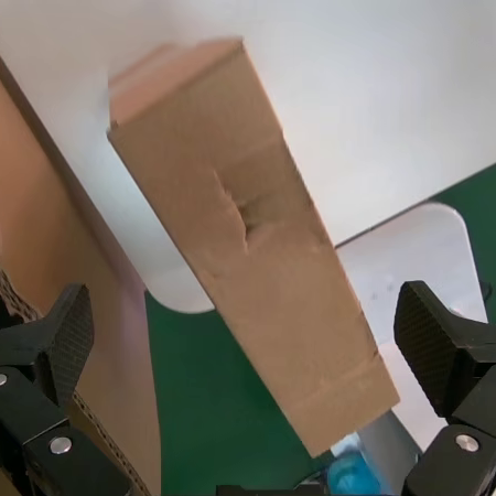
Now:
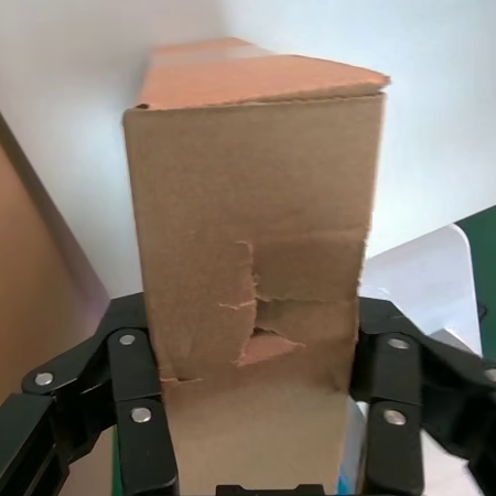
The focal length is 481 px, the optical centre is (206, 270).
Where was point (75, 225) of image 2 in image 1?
[109, 217]
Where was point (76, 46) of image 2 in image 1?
[104, 67]
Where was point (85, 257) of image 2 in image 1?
[118, 246]
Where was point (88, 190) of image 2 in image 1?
[119, 186]
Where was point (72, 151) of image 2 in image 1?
[104, 154]
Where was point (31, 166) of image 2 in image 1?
[70, 170]
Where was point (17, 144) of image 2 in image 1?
[58, 152]
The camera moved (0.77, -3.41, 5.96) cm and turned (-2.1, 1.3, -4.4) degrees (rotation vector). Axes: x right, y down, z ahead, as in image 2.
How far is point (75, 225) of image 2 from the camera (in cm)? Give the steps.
In image 1: (109, 217)
Lens distortion: small
Corrected for the turn = (109, 217) rotated by (2.1, -1.3, 4.4) degrees = (102, 191)
Disparity in y = 191 − 225 = -34 px
Pixels from centre = 191 − 270 = -79 px
Depth = (focal length × move down − pixels from centre × move ahead) ÷ disparity = (481 × (-3.41) − (-79) × 5.96) ÷ (-34) = (-1640.21 − (-470.84)) ÷ (-34) = -1169.37 ÷ (-34) = 34.4 cm
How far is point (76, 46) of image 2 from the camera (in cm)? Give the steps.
In image 1: (104, 67)
Lens distortion: small
Corrected for the turn = (104, 67) rotated by (2.1, -1.3, 4.4) degrees = (108, 37)
Disparity in x = 108 − 76 = 32 px
Pixels from centre = 108 − 206 = -98 px
Depth = (focal length × move right − pixels from centre × move ahead) ÷ disparity = (481 × 0.77 − (-98) × 5.96) ÷ 32 = (370.37 − (-584.08)) ÷ 32 = 954.45 ÷ 32 = 29.8 cm
